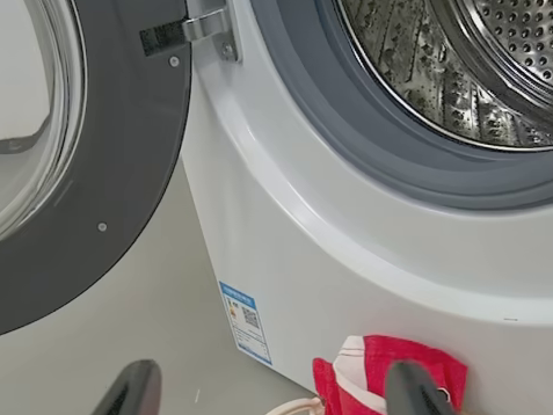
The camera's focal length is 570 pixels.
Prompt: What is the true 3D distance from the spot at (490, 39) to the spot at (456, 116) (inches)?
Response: 4.7

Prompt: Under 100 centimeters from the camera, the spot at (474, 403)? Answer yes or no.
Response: Yes.

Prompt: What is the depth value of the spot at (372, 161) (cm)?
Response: 48.5

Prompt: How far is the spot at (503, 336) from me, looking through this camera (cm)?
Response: 42.4

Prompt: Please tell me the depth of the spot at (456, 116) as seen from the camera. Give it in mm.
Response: 744

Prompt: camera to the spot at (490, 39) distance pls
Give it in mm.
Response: 789

